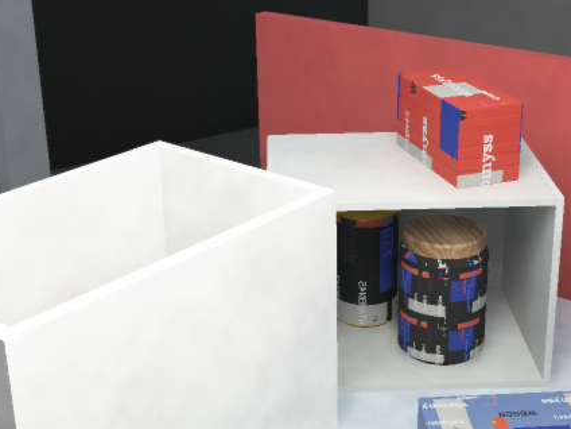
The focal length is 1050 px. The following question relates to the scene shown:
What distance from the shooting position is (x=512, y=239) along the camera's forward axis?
1.056m

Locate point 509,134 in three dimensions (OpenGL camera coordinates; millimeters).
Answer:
(194, 69, -900)

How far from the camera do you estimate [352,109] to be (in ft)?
4.321

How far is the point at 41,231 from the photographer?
0.838 m

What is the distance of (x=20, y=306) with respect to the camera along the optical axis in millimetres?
841

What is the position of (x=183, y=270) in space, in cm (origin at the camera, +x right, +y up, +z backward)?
(-6.7, -3.7, -69.6)

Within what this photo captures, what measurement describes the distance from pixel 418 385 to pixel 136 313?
35.9cm

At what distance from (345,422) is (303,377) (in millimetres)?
97

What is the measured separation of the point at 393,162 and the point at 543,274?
0.169 m

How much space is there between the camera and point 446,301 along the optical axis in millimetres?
943

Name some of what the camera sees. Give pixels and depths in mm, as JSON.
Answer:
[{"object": "can", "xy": [366, 266], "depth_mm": 1015}, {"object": "jar", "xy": [442, 289], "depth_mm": 939}, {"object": "box", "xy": [459, 127], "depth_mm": 882}]

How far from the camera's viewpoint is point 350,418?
0.909m

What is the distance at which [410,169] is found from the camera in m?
0.953

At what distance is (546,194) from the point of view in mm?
886
